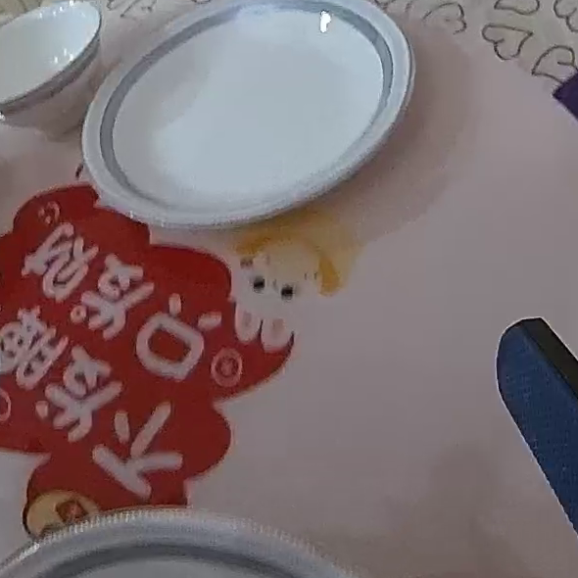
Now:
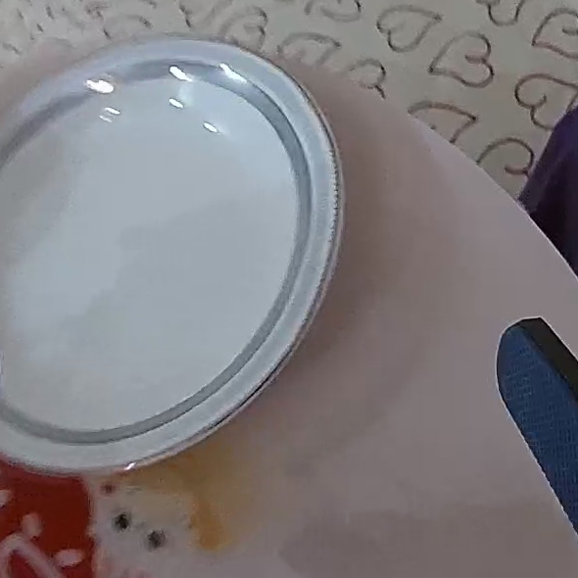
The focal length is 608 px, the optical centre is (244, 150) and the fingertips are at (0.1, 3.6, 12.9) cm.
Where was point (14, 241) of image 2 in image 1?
[159, 115]
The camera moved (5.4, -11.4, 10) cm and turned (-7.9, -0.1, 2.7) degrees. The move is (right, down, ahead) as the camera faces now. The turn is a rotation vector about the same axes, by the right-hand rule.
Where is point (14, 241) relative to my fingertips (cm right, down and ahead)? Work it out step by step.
Same point in image 1: (159, 115)
Lens distortion: large, but it has little effect on this depth
With the camera's turn undone = (159, 115) rotated by (7.9, 0.1, -2.7) degrees = (155, 34)
Parallax in y = 34 - 241 = -207 px
Pixels from centre = 34 - 150 = -116 px
Depth = (focal length * move down - pixels from centre * move ahead) / parallax = (608 * (-11.4) - (-116) * 10) / (-207) = (-6931.2 - (-1160)) / (-207) = -5771.2 / (-207) = 27.9 cm
Right of the camera: about -11.2 cm
Down from the camera: about 4.4 cm
From the fingertips = (right, down, depth) - fingertips = (-11.2, 4.4, 27.9) - (0.1, 3.6, 12.9) = (-11.3, 0.8, 15.0) cm
Is that point where the fingertips would close? no
